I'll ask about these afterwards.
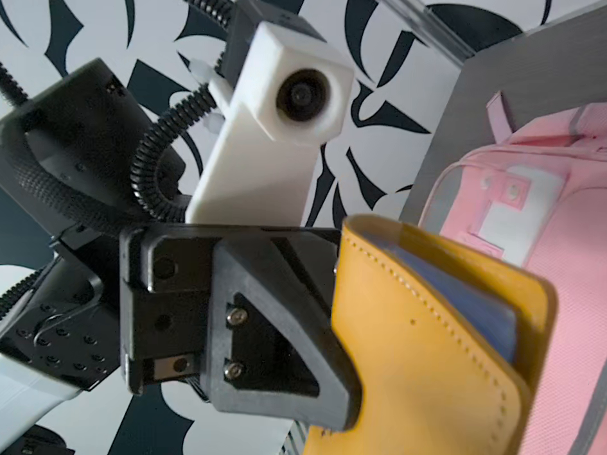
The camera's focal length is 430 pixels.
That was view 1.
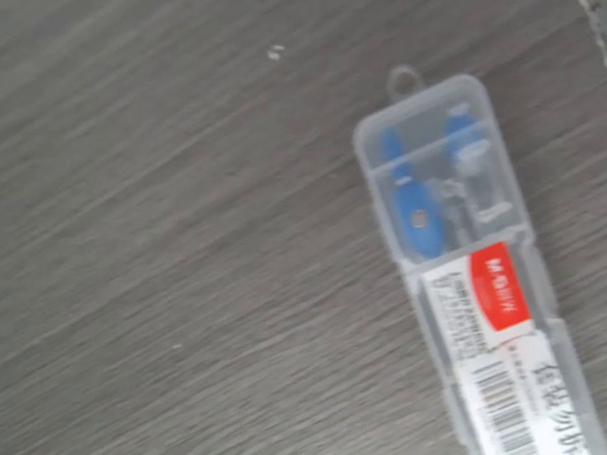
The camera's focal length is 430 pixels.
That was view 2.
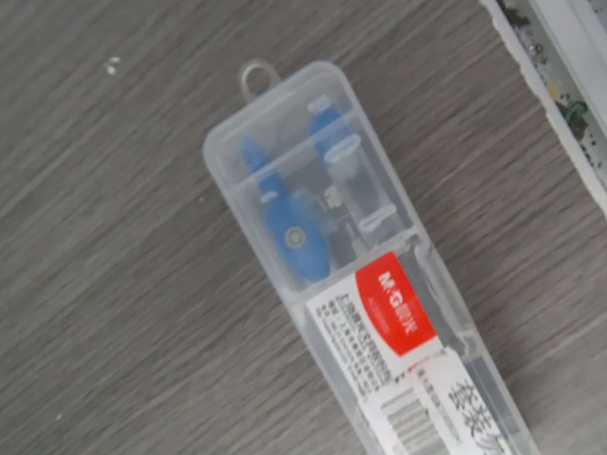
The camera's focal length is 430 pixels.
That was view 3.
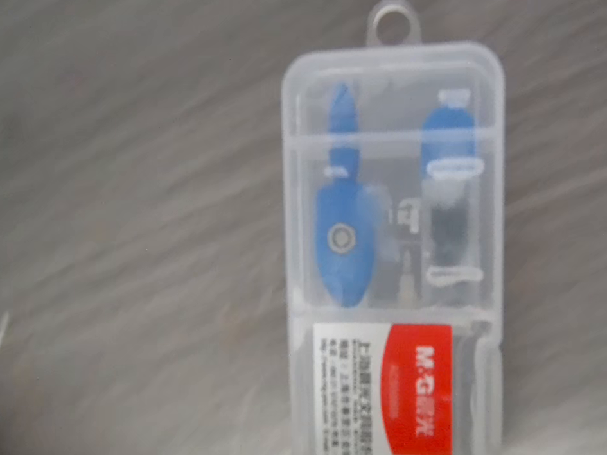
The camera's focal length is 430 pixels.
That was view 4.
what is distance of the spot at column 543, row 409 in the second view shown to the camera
The distance from the camera to the spot at column 543, row 409 in the second view shown is 116 millimeters.

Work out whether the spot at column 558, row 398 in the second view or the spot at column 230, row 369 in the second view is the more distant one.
Between the spot at column 558, row 398 in the second view and the spot at column 230, row 369 in the second view, the more distant from the lens is the spot at column 230, row 369 in the second view.

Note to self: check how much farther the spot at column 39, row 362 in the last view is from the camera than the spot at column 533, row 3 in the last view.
The range offset of the spot at column 39, row 362 in the last view beyond the spot at column 533, row 3 in the last view is 47 millimeters.

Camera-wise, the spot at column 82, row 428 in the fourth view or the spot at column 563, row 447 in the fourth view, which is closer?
Between the spot at column 82, row 428 in the fourth view and the spot at column 563, row 447 in the fourth view, the one that comes first in depth is the spot at column 563, row 447 in the fourth view.

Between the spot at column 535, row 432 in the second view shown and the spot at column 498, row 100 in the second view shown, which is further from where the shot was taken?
Of the spot at column 498, row 100 in the second view shown and the spot at column 535, row 432 in the second view shown, the more distant from the viewpoint is the spot at column 498, row 100 in the second view shown.

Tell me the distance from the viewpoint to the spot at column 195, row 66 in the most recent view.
Along the camera's viewing axis, the spot at column 195, row 66 in the most recent view is 137 millimeters out.

